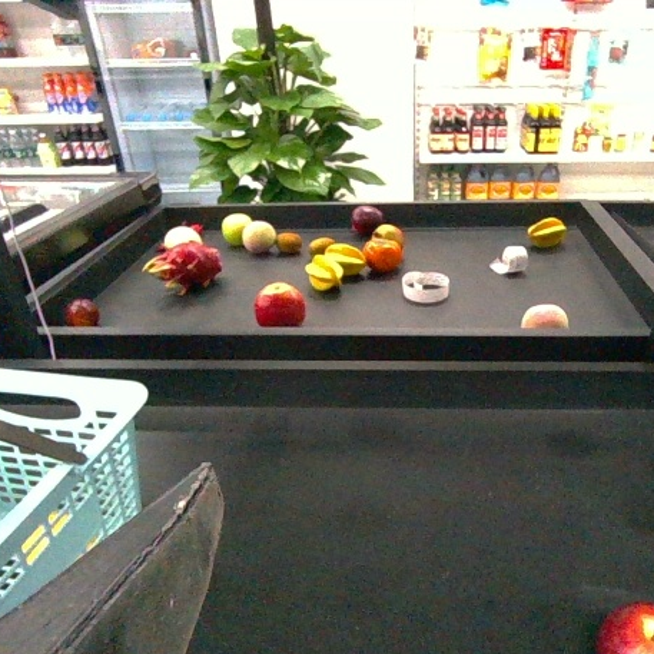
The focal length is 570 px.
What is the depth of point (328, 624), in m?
0.555
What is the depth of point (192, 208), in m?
1.496
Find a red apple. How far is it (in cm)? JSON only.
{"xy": [281, 301], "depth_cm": 100.7}
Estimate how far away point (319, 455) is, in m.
0.759
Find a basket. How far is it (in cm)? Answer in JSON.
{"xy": [32, 511], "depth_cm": 43.2}
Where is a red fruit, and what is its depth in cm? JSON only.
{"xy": [188, 265], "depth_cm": 115.0}
